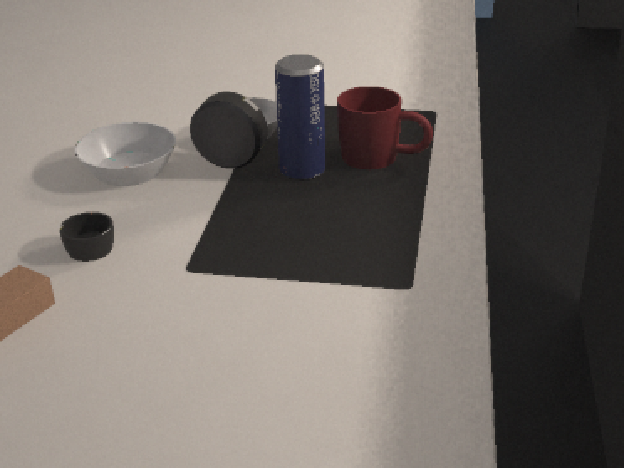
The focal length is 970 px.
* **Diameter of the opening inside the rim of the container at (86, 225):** 4.7 centimeters
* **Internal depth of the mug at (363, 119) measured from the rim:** 7.1 centimeters
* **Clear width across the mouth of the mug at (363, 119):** 6.8 centimeters
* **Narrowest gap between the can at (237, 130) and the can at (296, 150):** 1.8 centimeters
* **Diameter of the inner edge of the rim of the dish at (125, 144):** 11.0 centimeters
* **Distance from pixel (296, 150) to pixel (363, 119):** 8.2 centimeters
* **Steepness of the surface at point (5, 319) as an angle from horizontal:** 89°
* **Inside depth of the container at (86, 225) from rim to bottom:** 2.2 centimeters
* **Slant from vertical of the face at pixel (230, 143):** 0°
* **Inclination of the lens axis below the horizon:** 33°
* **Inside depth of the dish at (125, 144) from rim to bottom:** 3.0 centimeters
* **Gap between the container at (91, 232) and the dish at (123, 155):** 8.3 centimeters
